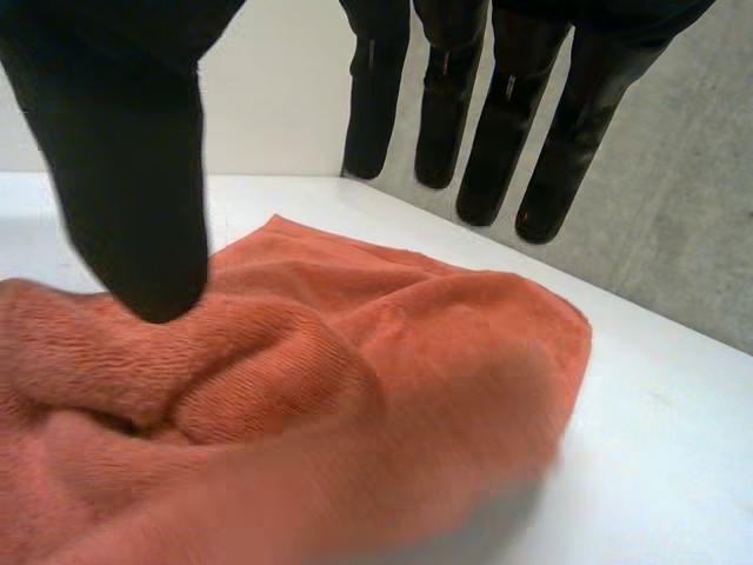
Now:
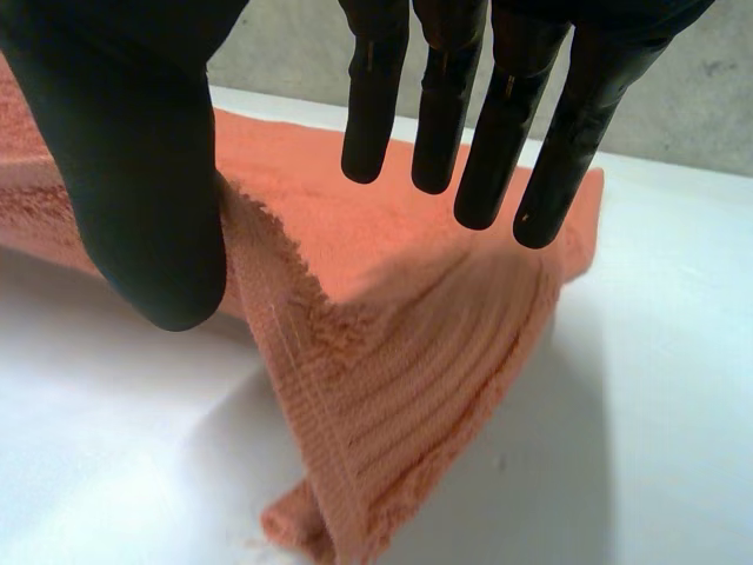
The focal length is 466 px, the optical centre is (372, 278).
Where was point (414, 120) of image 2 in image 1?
[673, 323]
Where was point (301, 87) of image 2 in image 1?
[548, 252]
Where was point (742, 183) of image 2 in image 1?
out of view
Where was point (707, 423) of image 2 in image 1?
out of view
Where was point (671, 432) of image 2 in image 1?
out of view
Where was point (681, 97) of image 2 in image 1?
out of view
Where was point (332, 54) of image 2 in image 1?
[593, 232]
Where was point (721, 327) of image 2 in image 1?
out of view
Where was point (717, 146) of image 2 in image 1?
out of view
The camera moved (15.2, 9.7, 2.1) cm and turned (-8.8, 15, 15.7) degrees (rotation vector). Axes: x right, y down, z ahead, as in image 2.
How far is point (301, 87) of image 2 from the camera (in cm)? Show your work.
In image 1: (548, 252)
Lens distortion: small
With the camera's turn undone = (548, 252) rotated by (8.8, -15, -15.7) degrees = (400, 154)
Shift in x = 400 − 301 = 99 px
Pixels from centre = 400 − 372 = 28 px
Depth = (focal length × move right − pixels from centre × move ahead) ÷ shift = (466 × 15.2 − 28 × 2.1) ÷ 99 = (7083.2 − 58.8) ÷ 99 = 7024.4 ÷ 99 = 71.0 cm
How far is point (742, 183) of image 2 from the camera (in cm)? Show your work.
In image 1: out of view, so can't triangulate
Estimated depth ≈ 50.2 cm
